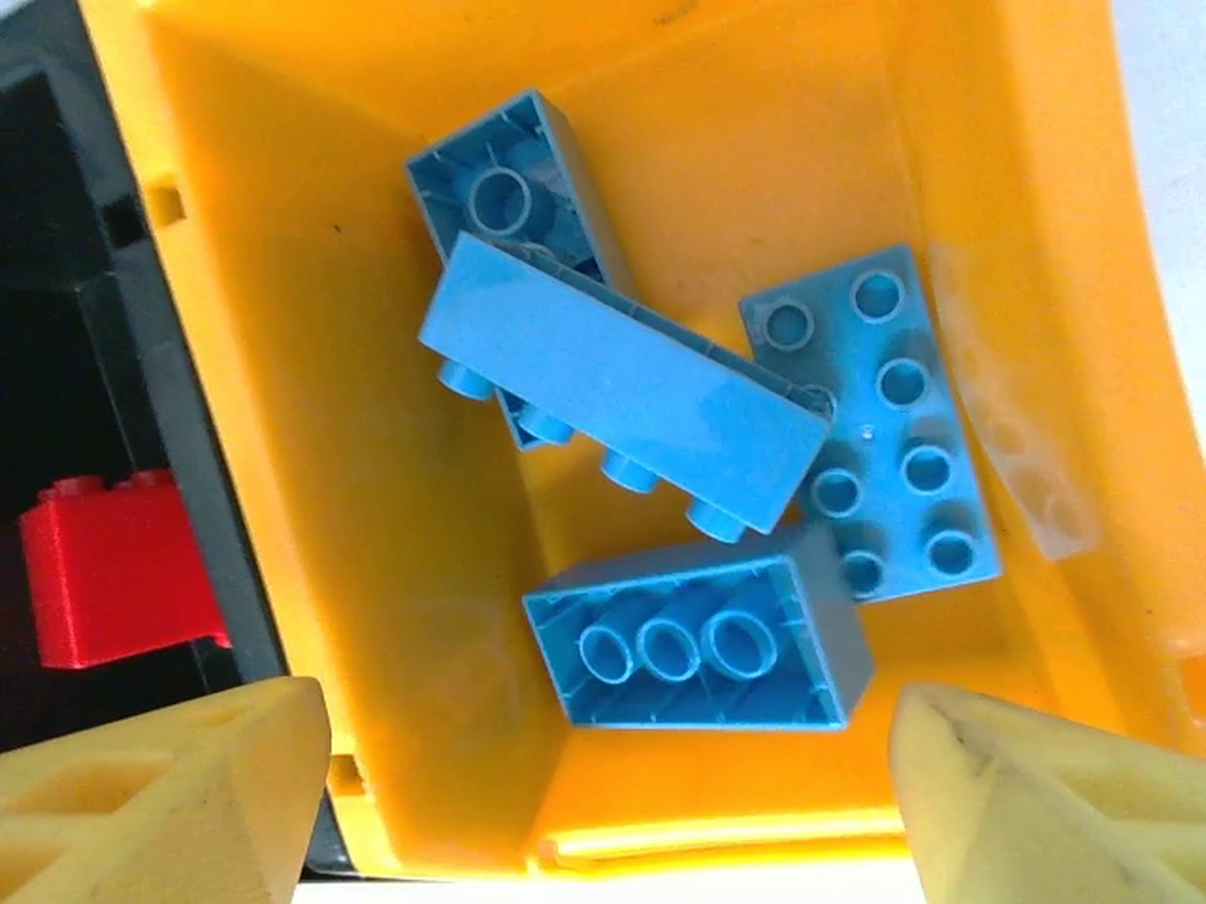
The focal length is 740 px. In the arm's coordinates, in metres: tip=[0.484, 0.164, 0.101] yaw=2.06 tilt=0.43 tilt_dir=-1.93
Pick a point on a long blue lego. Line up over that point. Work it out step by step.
Long blue lego: pixel (688, 415)
Going straight down, the gripper lands at: (686, 587)
Gap right in the picture ≈ 0.005 m
Gap up in the picture ≈ 0.036 m
Picture right, in the arm's axes = (cos(yaw), sin(yaw)) = (cos(2.06), sin(2.06)) = (-0.470, 0.883)
Picture up, in the arm's axes = (-sin(yaw), cos(yaw)) = (-0.883, -0.470)
Move = gap right * picture right + gap up * picture up = 0.005 * (-0.470, 0.883) + 0.036 * (-0.883, -0.470) = (-0.034, -0.013) m
Target = tip + move = (0.484, 0.164) + (-0.034, -0.013) = (0.450, 0.151) m
Length of the move = sqrt((-0.034)^2 + (-0.013)^2) = 0.036 m
Lined up to begin with (within 0.02 m)? 0.036 >= 0.02, so no
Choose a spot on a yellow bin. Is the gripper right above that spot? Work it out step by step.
Yellow bin: pixel (773, 140)
Going straight down, the gripper lands at: (686, 587)
Gap right in the picture ≈ 0.011 m
Gap up in the picture ≈ 0.087 m
Picture right, in the arm's axes = (cos(yaw), sin(yaw)) = (cos(2.06), sin(2.06)) = (-0.470, 0.883)
Picture up, in the arm's axes = (-sin(yaw), cos(yaw)) = (-0.883, -0.470)
Move = gap right * picture right + gap up * picture up = 0.011 * (-0.470, 0.883) + 0.087 * (-0.883, -0.470) = (-0.082, -0.031) m
Target = tip + move = (0.484, 0.164) + (-0.082, -0.031) = (0.402, 0.133) m
Length of the move = sqrt((-0.082)^2 + (-0.031)^2) = 0.088 m
Lined up (within 0.02 m)? 0.088 >= 0.02, so no
